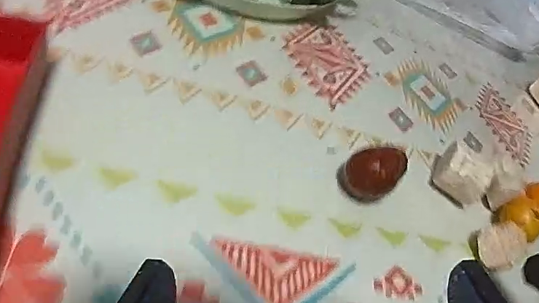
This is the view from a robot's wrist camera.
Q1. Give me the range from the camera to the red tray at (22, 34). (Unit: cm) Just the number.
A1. 18.7

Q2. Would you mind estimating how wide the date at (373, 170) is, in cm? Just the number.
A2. 3.9

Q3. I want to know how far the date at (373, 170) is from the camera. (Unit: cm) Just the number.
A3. 23.3

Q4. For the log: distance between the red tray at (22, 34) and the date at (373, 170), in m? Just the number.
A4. 0.196

